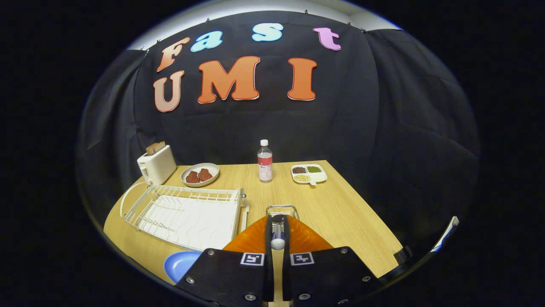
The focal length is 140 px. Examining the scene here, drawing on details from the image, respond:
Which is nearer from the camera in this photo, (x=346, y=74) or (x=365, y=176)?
(x=346, y=74)

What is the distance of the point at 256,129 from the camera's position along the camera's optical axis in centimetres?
72.9

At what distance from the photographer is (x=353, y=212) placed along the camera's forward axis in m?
0.368

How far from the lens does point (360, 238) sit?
26.2cm

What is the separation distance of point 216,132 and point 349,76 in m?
0.873

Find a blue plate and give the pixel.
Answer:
(181, 263)

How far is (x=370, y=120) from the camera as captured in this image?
0.668 m

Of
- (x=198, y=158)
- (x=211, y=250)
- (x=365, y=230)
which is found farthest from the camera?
(x=198, y=158)

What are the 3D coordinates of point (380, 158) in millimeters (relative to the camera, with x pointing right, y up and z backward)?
(629, 6, -675)

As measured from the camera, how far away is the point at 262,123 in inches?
28.14

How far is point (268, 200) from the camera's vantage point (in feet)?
1.521

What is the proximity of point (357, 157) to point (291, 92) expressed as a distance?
0.587 meters

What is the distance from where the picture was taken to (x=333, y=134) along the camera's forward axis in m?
0.766

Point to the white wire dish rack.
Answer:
[187,213]

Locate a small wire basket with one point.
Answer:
(282,209)

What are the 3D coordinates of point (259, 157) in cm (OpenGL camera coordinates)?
(-6.2, 0.5, -52.0)

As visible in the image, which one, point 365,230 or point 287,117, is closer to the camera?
point 365,230

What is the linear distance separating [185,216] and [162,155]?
1.226 feet

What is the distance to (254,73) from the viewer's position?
0.577 meters

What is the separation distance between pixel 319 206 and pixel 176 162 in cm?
91.3

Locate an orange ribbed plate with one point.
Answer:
(308,238)

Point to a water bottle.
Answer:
[265, 162]

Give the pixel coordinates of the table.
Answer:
(349, 213)
